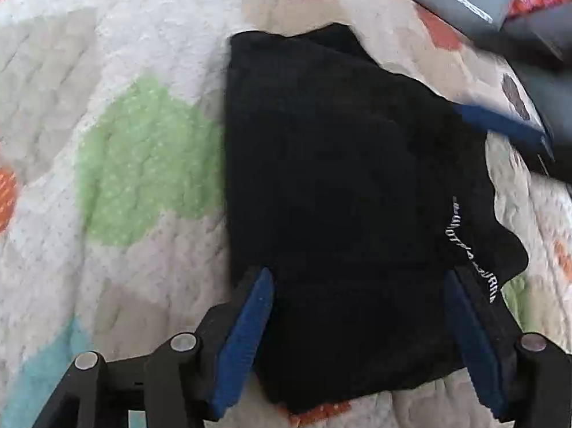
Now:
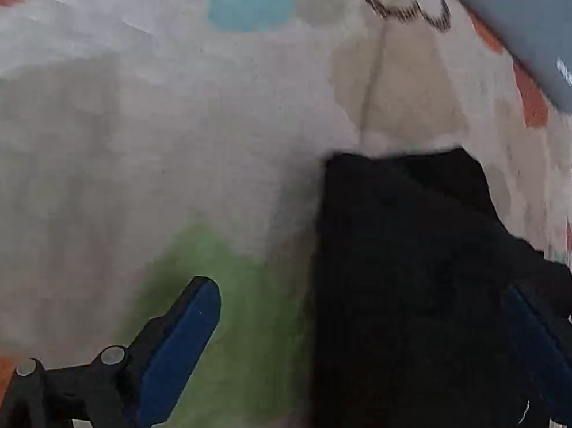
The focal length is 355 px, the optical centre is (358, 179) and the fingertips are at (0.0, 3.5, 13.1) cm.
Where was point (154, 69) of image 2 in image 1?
[119, 13]
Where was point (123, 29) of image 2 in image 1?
out of view
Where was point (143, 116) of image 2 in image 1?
[114, 35]
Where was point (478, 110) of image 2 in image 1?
[374, 28]
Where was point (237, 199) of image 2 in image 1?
[177, 70]
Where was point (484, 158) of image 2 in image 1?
[384, 57]
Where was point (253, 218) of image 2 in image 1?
[187, 80]
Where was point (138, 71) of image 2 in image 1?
[109, 15]
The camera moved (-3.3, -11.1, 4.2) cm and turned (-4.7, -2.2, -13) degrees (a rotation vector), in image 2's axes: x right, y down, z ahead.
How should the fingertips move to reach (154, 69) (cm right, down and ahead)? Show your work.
Same point in image 1: (119, 13)
Lens distortion: too large to triangulate
Depth by eye ≈ 13.3 cm
Right of the camera ≈ -9.0 cm
Down from the camera ≈ -4.9 cm
Offset = (right, down, depth) - fingertips = (-9.0, -4.9, 13.3) - (0.0, 3.5, 13.1) = (-9.0, -8.4, 0.2) cm
Between the fingers? no
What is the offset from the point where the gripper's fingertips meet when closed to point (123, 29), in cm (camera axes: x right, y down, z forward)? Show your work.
Same point in image 1: out of view, so can't triangulate
Depth by eye ≈ 12.5 cm
Right of the camera ≈ -10.7 cm
Down from the camera ≈ -6.8 cm
Offset = (right, down, depth) - fingertips = (-10.7, -6.8, 12.5) - (0.0, 3.5, 13.1) = (-10.7, -10.3, -0.6) cm
Between the fingers? no
